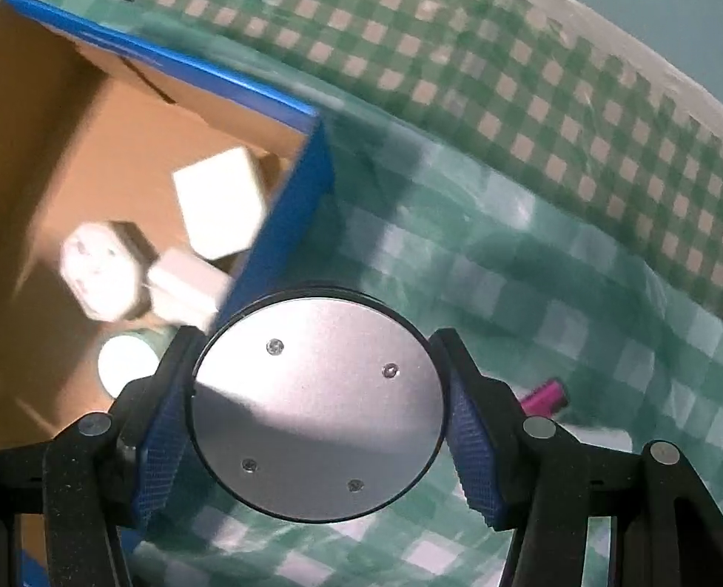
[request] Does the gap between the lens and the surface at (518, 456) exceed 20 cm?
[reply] no
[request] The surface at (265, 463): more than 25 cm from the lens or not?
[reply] no
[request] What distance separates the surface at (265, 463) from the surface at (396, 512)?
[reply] Close to 20.8 cm.
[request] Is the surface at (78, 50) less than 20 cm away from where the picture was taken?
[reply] no
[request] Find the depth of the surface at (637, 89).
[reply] Its depth is about 58.0 cm.
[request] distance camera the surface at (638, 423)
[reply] It's roughly 27.4 cm from the lens.
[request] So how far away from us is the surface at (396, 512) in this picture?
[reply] It's roughly 27.6 cm from the lens.
